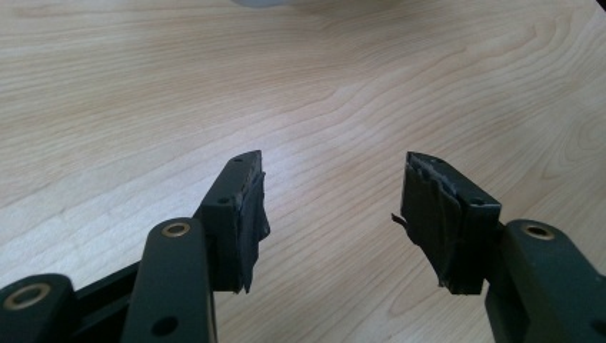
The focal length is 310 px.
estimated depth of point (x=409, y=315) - 6.6 inches.
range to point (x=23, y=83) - 5.6 inches.
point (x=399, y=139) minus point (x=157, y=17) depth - 1.2 inches.
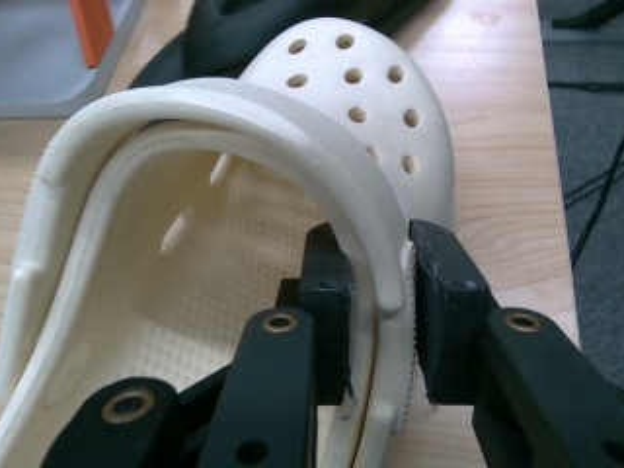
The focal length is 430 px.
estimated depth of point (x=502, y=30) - 10.6 inches.
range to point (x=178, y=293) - 6.7 inches.
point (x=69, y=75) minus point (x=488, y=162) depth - 2.8 inches.
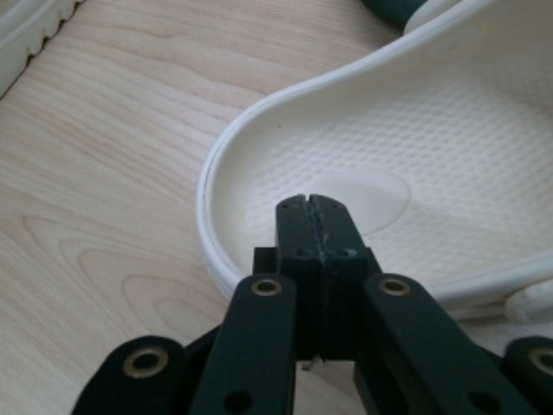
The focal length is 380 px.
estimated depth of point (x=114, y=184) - 7.6 inches.
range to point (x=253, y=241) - 6.1 inches.
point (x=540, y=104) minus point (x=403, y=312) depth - 3.4 inches.
